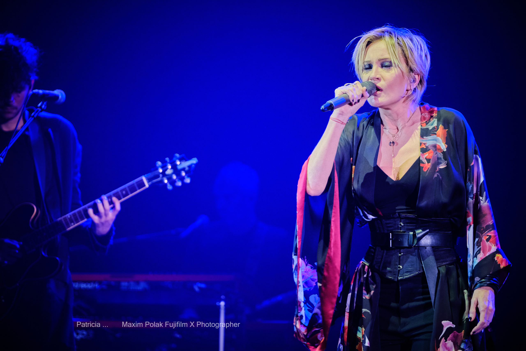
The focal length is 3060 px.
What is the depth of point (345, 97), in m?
9.176
